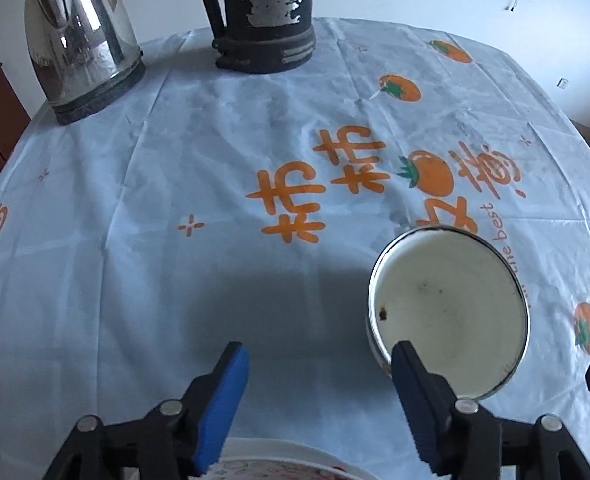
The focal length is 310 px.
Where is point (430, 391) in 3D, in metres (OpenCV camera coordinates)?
(0.040, 0.045, 0.076)

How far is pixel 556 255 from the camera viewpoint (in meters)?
0.22

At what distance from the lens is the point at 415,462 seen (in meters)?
0.14

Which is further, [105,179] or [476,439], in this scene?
[105,179]

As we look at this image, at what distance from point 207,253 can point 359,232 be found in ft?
0.37

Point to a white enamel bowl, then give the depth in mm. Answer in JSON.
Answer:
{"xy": [448, 313], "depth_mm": 193}

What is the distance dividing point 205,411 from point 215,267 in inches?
5.71

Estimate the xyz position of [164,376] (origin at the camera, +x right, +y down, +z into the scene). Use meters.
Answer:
(-0.089, 0.087, 0.174)

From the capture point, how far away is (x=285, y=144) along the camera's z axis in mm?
272

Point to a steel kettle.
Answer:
(79, 31)

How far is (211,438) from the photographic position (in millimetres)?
69

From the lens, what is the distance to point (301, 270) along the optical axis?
0.21 meters

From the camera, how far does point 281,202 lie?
239mm

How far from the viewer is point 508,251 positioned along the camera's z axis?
218mm

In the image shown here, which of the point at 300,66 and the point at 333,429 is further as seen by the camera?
the point at 300,66

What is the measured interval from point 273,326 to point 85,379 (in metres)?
0.15

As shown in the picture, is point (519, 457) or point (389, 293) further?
point (389, 293)

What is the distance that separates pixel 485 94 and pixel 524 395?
1.321 feet

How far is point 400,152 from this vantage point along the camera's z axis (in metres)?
0.27
